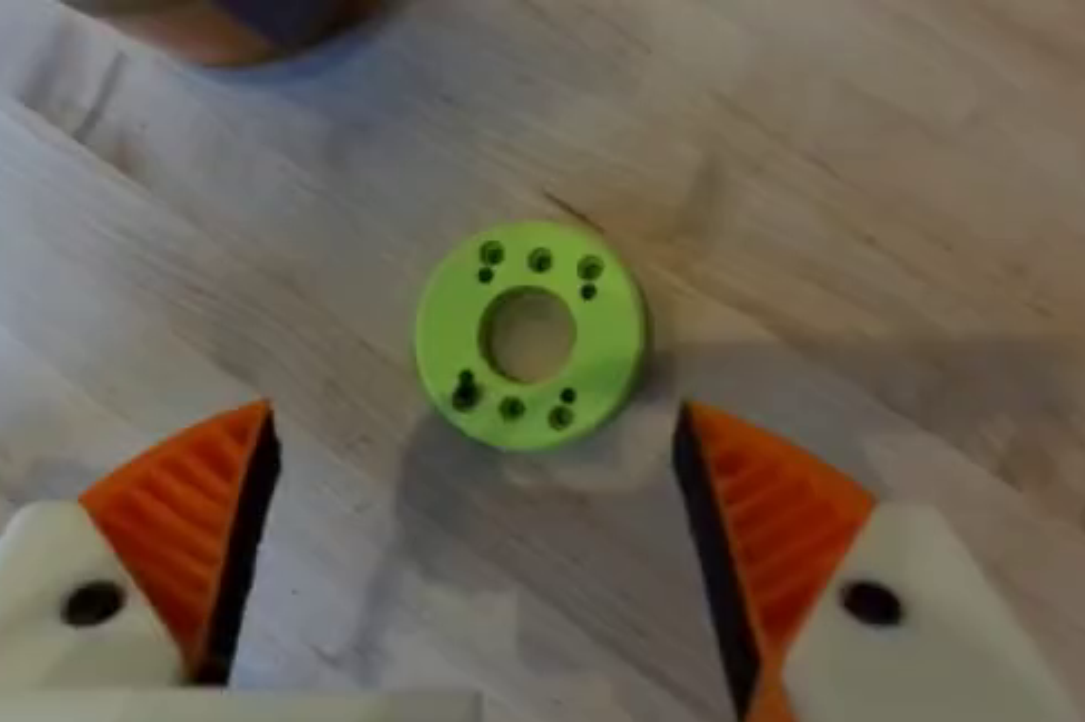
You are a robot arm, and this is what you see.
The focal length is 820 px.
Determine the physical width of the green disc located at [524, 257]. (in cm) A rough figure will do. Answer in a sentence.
I'd estimate 9 centimeters.
